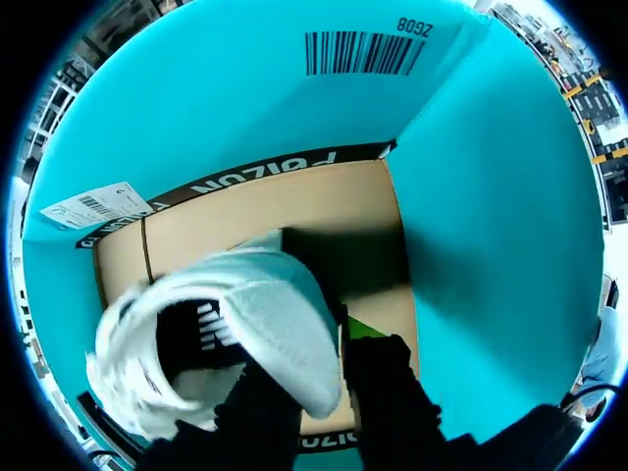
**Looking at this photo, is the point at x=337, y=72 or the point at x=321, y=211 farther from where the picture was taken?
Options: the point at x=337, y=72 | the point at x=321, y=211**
the point at x=321, y=211

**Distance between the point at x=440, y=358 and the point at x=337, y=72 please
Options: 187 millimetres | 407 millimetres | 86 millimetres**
187 millimetres

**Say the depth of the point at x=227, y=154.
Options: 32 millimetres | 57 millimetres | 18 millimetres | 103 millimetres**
103 millimetres

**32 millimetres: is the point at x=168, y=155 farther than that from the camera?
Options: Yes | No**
Yes

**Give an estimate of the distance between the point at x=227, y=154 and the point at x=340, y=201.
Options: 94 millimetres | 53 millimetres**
94 millimetres

